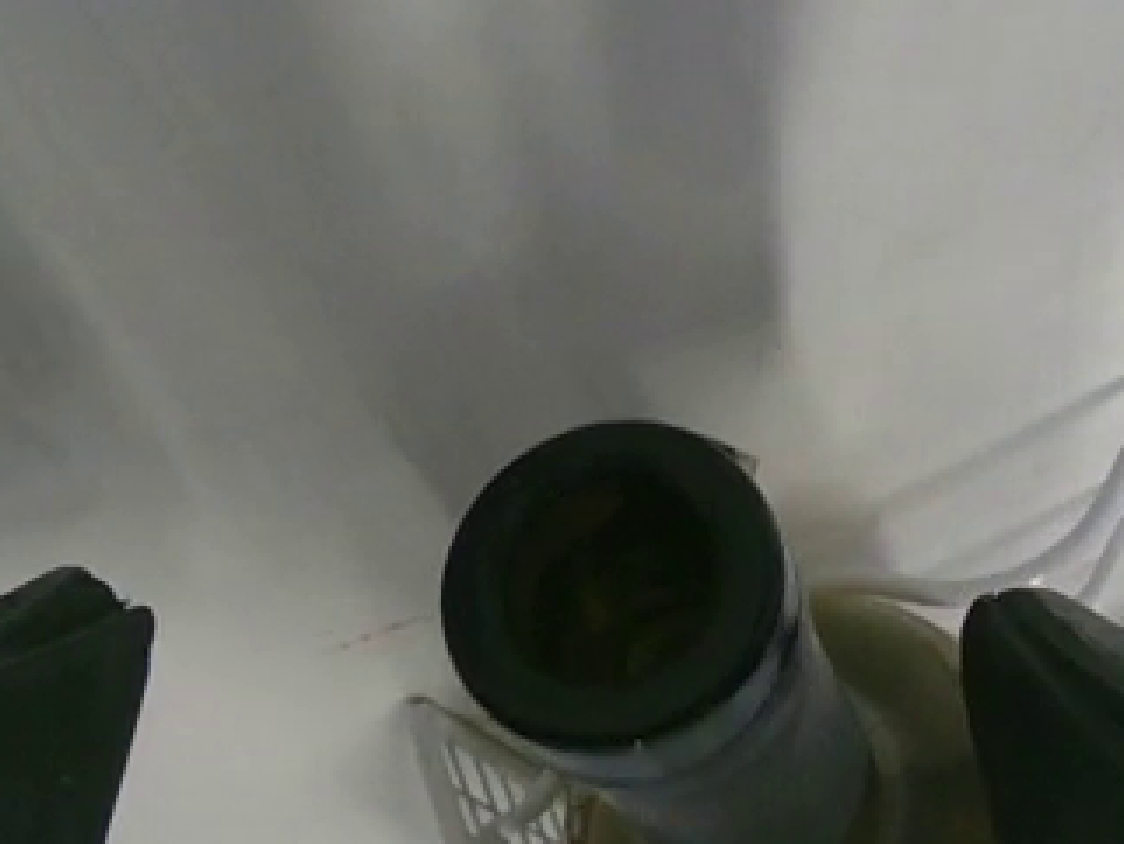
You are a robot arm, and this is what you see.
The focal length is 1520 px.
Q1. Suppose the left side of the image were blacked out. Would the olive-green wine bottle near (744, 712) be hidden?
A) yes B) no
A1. B) no

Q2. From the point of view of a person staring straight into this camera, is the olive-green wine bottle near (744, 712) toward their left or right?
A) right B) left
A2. B) left

